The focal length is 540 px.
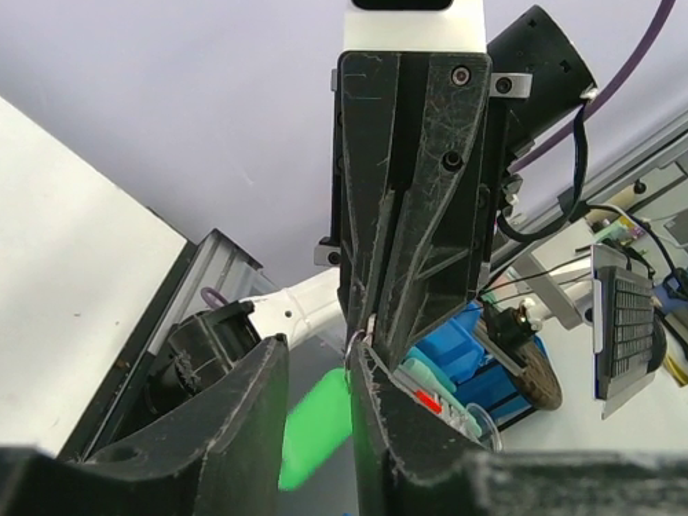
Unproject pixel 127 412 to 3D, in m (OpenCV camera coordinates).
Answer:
(-0.212, 0.151, 0.517)

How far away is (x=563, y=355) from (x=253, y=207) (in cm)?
226.6

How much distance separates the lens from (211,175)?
743 millimetres

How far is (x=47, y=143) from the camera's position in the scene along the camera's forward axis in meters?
0.66

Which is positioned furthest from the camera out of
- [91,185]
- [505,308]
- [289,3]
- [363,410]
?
[505,308]

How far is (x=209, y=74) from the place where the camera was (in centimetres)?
67.2

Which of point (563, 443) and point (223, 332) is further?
point (563, 443)

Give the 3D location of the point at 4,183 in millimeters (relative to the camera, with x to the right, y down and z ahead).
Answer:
(-365, -80, 576)

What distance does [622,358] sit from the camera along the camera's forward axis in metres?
0.63

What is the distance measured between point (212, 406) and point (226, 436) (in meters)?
0.01

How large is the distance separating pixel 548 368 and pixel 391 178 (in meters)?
1.99

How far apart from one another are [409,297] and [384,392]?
0.09 m

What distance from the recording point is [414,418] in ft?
0.29

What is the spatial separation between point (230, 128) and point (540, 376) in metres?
1.53

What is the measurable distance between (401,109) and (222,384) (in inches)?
5.62

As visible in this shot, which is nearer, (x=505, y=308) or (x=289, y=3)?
(x=289, y=3)

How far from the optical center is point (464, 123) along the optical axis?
199 millimetres

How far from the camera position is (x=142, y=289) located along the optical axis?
24.74 inches

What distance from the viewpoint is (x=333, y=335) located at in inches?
33.91

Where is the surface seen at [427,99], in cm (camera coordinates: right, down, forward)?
(3.1, -5.8, 20.3)

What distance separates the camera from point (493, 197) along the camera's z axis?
232mm

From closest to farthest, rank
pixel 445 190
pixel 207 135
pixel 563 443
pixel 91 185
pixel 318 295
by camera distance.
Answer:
pixel 445 190 < pixel 318 295 < pixel 91 185 < pixel 207 135 < pixel 563 443
